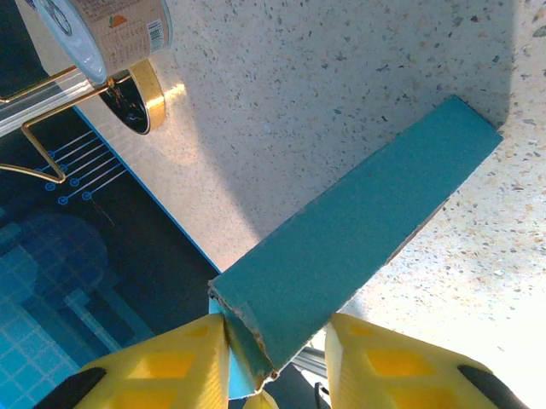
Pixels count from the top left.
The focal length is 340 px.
Seen from the camera, of the surface at (470, 207) and the surface at (109, 314) the further one is the surface at (109, 314).
Relative to the camera, the surface at (295, 290) sits at a depth of 9.4 cm.
Checking the surface at (322, 269) against the surface at (186, 205), the one with less depth is the surface at (322, 269).
The vector from the surface at (298, 324) to the surface at (186, 205) has a length of 47.3 cm.
The surface at (319, 83) appears at a camera distance of 18.8 cm.
Measured from the camera, the surface at (298, 324) is 9.0 cm away.
